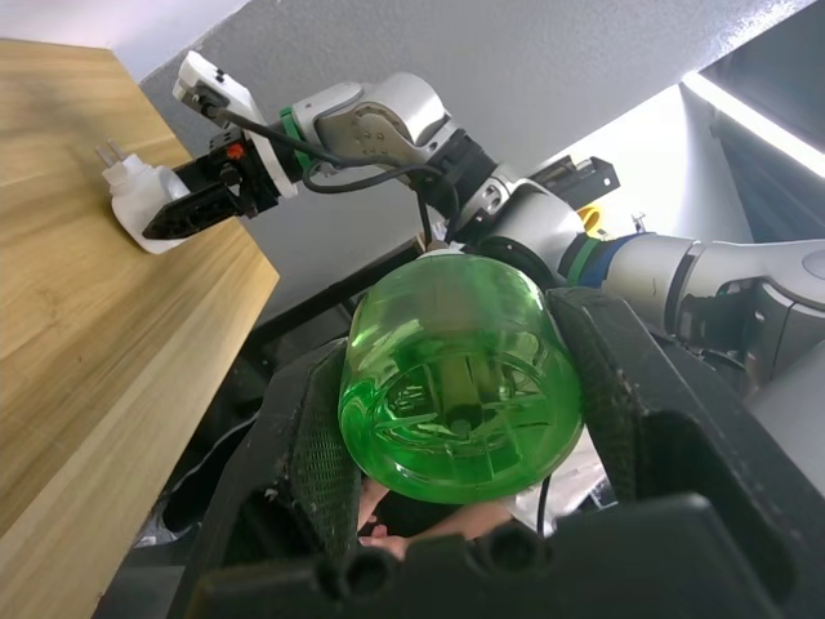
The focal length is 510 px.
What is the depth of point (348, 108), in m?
0.362
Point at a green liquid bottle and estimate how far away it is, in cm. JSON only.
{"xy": [459, 412], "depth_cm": 8.6}
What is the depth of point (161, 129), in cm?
49.3
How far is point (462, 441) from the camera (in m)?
0.089
